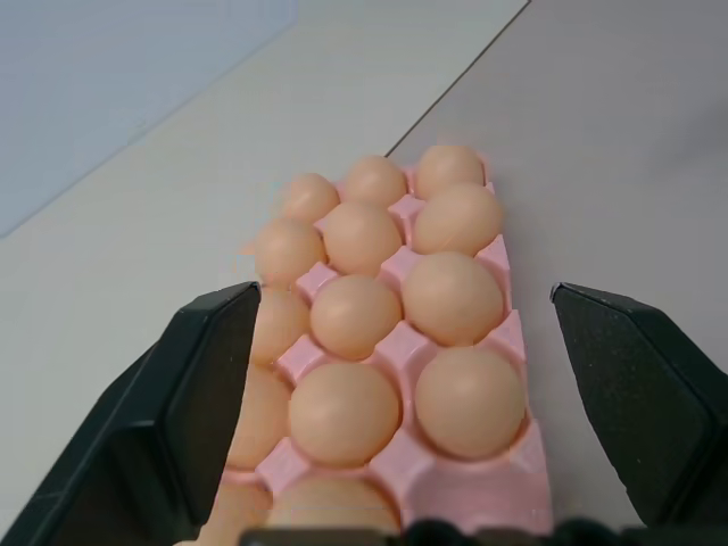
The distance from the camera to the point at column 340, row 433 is 6.5 inches.
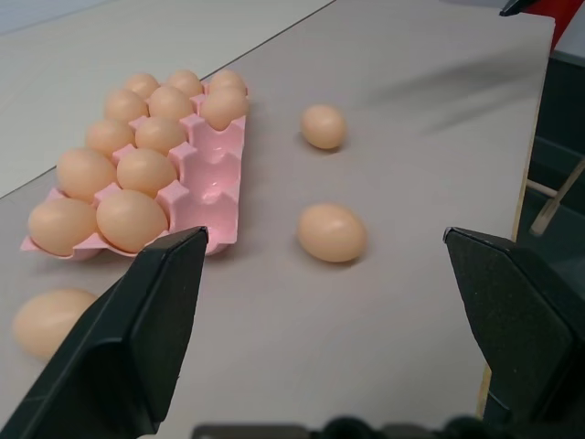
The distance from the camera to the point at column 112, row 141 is 11.3 inches.
